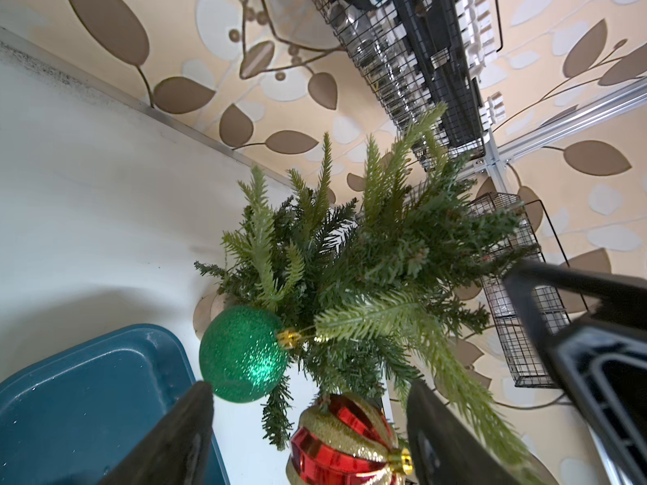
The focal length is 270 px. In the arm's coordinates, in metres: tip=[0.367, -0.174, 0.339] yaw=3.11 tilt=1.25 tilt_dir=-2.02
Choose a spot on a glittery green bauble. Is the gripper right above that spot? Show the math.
Glittery green bauble: pixel (243, 359)
Where the gripper would land: (63, 420)
Gap right in the picture ≈ 0.019 m
Gap up in the picture ≈ 0.023 m
Picture right, in the arm's axes = (cos(yaw), sin(yaw)) = (cos(3.11), sin(3.11)) = (-1.000, 0.032)
Picture up, in the arm's axes = (-sin(yaw), cos(yaw)) = (-0.032, -1.000)
Move = gap right × picture right + gap up × picture up = 0.019 × (-1.000, 0.032) + 0.023 × (-0.032, -1.000) = (-0.020, -0.022) m
Goal = tip + move = (0.367, -0.174) + (-0.020, -0.022) = (0.347, -0.196) m
Length of the move = √((-0.020)² + (-0.022)²) = 0.030 m
Lined up (within 0.02 m)? 0.030 ≥ 0.02, so no
